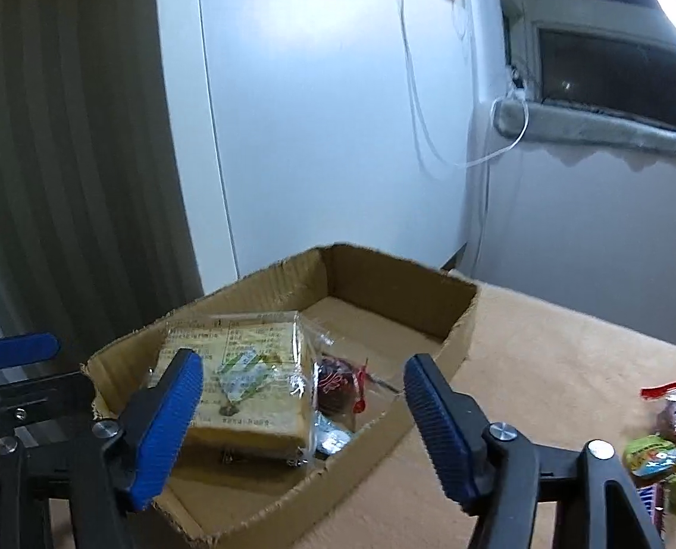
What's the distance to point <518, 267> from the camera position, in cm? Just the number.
76.2
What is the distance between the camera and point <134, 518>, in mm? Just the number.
160
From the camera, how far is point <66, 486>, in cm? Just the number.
5.3
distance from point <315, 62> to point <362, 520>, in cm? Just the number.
37.3
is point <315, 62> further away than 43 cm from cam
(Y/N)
N
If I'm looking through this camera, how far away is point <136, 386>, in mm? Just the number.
236
